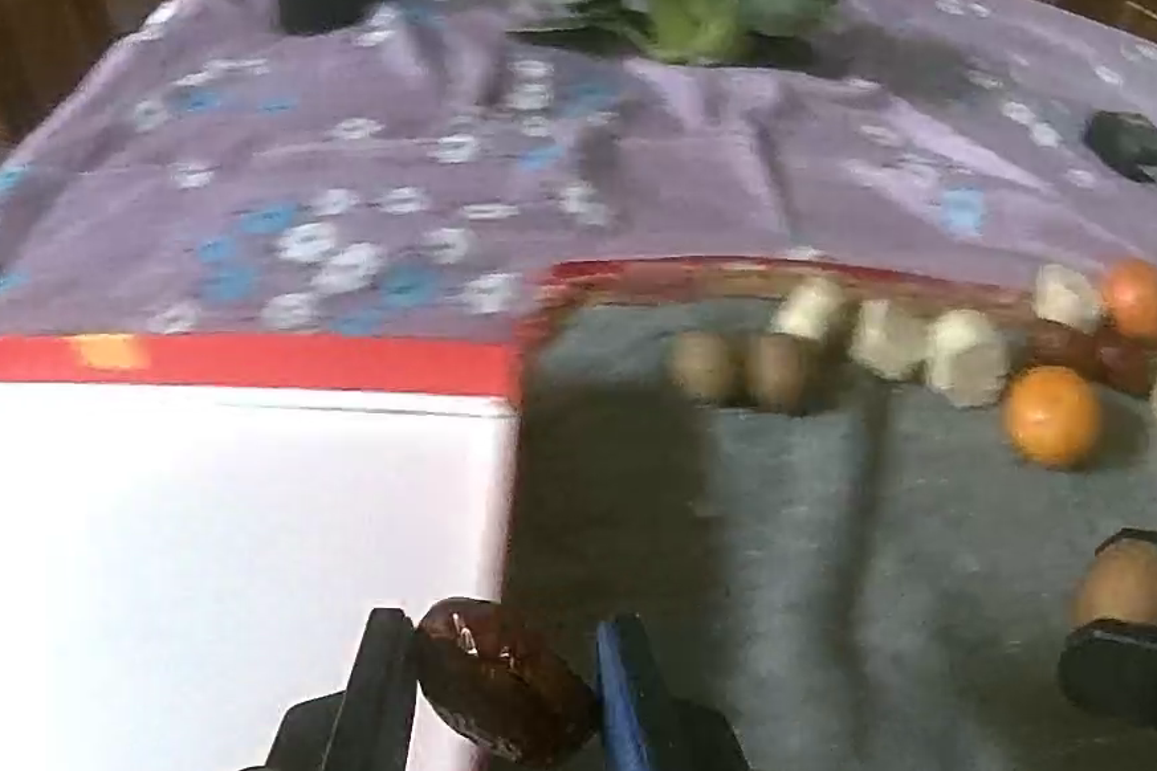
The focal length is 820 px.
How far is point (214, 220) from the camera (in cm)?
32.9
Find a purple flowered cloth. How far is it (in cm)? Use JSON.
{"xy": [512, 162], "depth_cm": 34.5}
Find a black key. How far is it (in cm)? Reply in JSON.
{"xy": [1136, 145], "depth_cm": 34.3}
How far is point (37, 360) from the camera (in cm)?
25.0
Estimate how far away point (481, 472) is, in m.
0.230
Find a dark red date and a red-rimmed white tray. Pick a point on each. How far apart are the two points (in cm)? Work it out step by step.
Dark red date: pixel (500, 700), depth ≈ 11.2 cm
Red-rimmed white tray: pixel (191, 368), depth ≈ 24.5 cm
Gap in the image plane ≈ 11.5 cm
Depth gap = 24.5 − 11.2 = 13.3 cm
Distance = √(gap in the image plane² + depth gap²) = √(11.5² + 13.3²) = 17.6 cm
